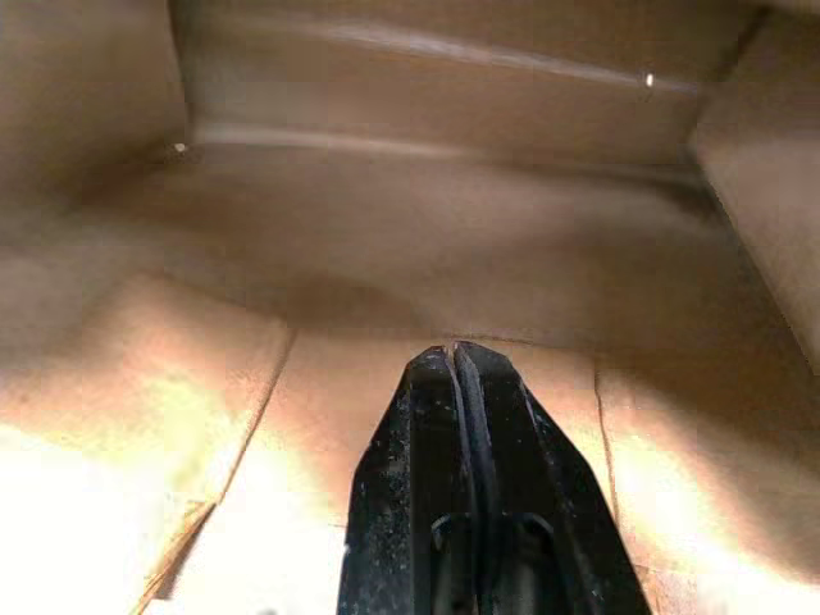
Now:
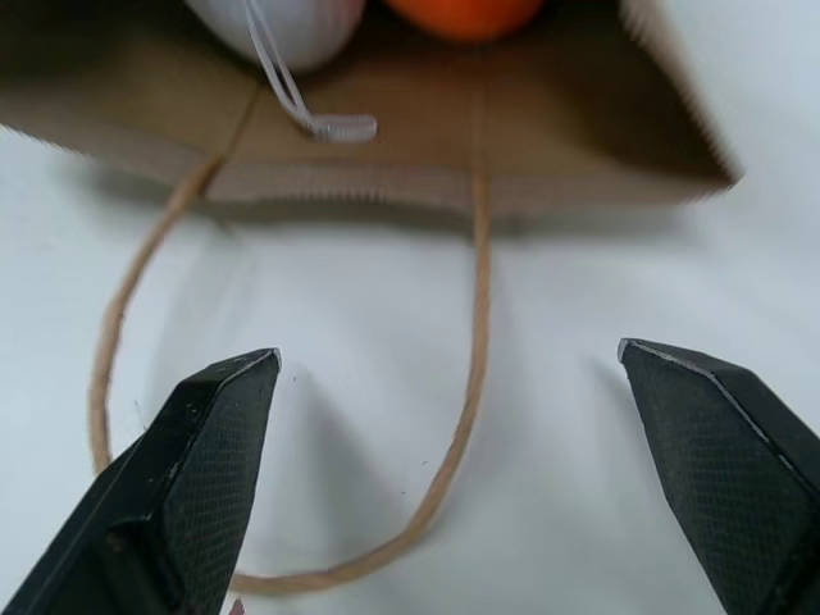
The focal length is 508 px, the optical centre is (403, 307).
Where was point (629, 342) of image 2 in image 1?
on the gripper
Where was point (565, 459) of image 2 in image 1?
out of view
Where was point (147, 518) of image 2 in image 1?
on the gripper
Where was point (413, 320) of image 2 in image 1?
out of view
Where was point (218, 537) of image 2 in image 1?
on the gripper
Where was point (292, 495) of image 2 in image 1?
out of view
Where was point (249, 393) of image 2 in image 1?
on the gripper
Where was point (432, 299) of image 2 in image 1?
out of view
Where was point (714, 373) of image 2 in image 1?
on the gripper
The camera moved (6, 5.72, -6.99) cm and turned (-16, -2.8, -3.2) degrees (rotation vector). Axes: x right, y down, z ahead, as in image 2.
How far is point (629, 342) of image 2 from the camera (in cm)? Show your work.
In image 1: it moves with the camera, so can't triangulate
Estimated depth ≈ 10.0 cm
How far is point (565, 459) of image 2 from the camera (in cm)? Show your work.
In image 1: out of view, so can't triangulate
Estimated depth ≈ 11.2 cm
